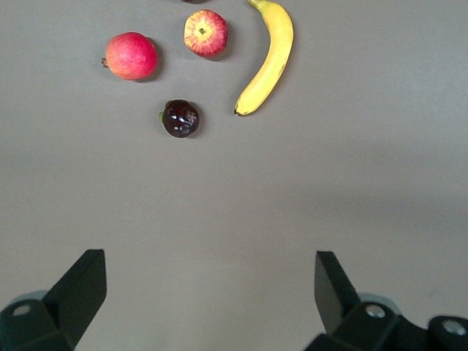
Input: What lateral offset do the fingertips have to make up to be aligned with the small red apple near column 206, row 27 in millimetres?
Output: 30 mm to the left or so.
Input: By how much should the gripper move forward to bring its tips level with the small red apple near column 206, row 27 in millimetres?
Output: Approximately 382 mm.
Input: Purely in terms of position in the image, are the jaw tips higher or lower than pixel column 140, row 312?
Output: The jaw tips are higher in the image.
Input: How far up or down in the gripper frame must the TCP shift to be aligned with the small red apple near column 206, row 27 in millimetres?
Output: That's 189 mm up, gripper frame.
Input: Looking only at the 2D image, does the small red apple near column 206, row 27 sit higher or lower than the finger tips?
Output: In the 2D image, the small red apple near column 206, row 27 appears higher than the finger tips.
